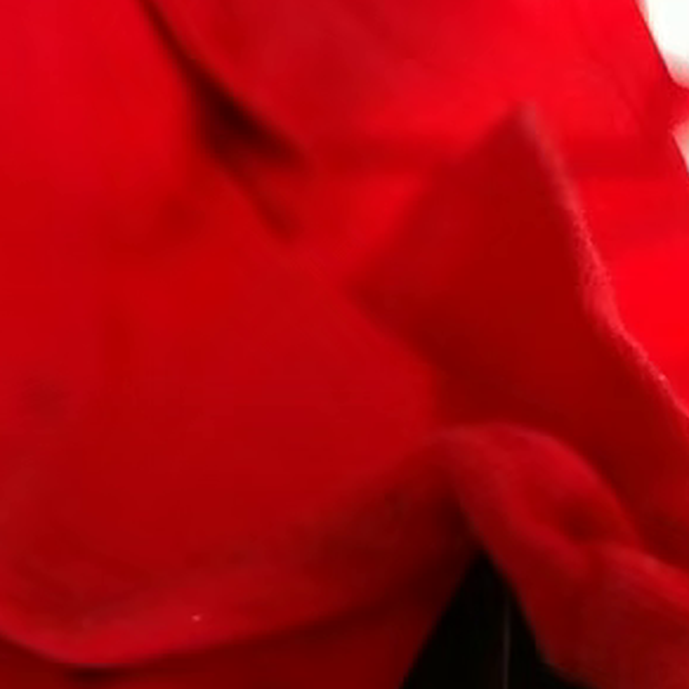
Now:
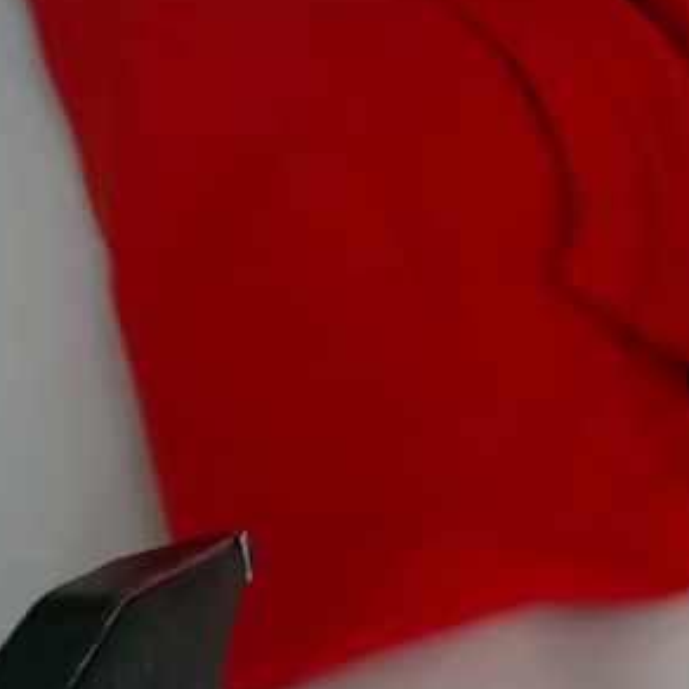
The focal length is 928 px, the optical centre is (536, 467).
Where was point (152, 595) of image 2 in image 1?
on the gripper
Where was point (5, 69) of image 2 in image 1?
out of view
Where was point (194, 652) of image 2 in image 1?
on the gripper
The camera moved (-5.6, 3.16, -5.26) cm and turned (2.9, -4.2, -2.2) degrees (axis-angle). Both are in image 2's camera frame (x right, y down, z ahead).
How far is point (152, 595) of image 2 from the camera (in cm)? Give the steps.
In image 1: it moves with the camera, so can't triangulate
Estimated depth ~ 7.6 cm
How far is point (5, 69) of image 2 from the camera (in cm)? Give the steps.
In image 1: out of view, so can't triangulate
Estimated depth ~ 23.6 cm
